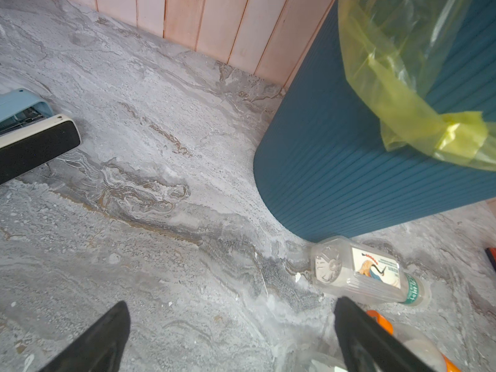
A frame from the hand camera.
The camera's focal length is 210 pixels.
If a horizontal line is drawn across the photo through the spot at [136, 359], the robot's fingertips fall above it.
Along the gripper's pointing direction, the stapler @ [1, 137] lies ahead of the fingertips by 13.1 centimeters.
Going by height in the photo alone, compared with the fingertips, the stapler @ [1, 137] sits higher.
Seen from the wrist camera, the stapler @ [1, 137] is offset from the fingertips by 20.7 centimeters to the left.
